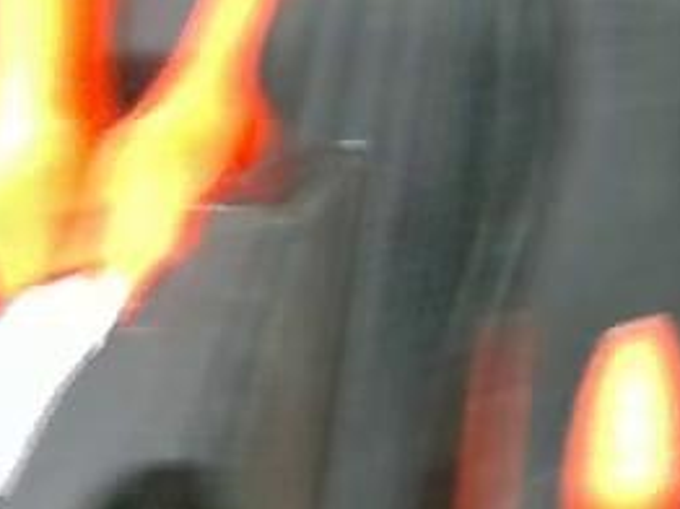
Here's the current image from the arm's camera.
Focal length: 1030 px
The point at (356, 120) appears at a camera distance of 12.7 cm.
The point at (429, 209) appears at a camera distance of 12.1 cm.
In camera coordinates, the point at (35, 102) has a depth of 14.1 cm.
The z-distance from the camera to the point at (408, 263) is 12.0 cm.
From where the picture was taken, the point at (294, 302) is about 8.0 cm away.
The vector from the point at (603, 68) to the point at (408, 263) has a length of 3.2 cm.
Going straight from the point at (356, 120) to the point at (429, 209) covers 1.5 cm.
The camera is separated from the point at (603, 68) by 11.4 cm.
